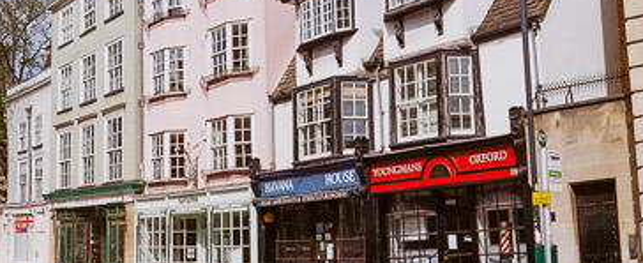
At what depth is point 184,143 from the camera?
2544 cm

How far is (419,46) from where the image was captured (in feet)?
62.8

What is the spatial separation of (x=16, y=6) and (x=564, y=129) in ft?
107

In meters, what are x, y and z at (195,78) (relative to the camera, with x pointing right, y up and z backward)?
(-4.31, 1.79, -25.47)

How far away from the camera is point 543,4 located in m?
17.1

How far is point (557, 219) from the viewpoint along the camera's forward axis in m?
16.2

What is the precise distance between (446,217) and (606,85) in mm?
4440

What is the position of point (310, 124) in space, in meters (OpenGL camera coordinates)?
(-0.38, 0.19, -21.14)

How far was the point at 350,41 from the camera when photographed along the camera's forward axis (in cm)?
2089

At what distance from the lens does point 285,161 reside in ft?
72.7

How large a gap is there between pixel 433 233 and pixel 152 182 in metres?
11.5

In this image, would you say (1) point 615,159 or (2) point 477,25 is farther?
(2) point 477,25

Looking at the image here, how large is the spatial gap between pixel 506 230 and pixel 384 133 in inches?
156

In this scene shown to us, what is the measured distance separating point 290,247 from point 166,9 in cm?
1000

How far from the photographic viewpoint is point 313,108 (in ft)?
69.3

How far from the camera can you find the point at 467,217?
17825 millimetres

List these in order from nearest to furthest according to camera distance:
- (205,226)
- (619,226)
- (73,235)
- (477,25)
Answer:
(619,226) → (477,25) → (205,226) → (73,235)

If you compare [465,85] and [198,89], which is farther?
[198,89]

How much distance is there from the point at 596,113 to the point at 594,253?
276cm

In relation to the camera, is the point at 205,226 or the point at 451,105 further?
the point at 205,226

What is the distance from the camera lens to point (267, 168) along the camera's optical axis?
22.7 m

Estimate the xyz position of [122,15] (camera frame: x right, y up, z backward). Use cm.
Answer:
(-774, 452, -2900)

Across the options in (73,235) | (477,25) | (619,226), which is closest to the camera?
(619,226)
